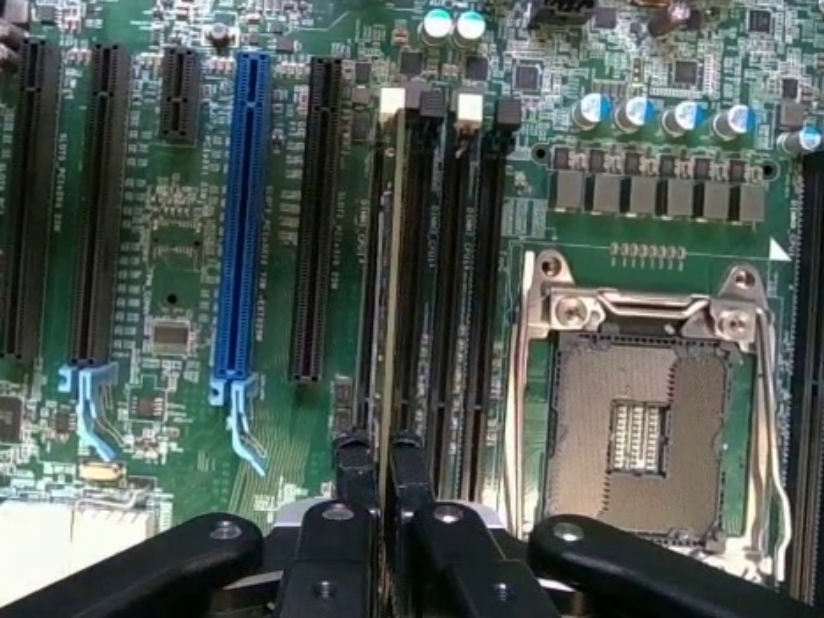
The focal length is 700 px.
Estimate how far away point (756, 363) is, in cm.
19.8
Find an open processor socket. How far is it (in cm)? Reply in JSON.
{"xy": [636, 426], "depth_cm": 19.6}
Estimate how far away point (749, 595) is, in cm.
8.5
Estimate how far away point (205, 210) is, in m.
0.20
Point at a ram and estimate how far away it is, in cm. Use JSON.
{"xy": [377, 277], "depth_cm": 19.7}
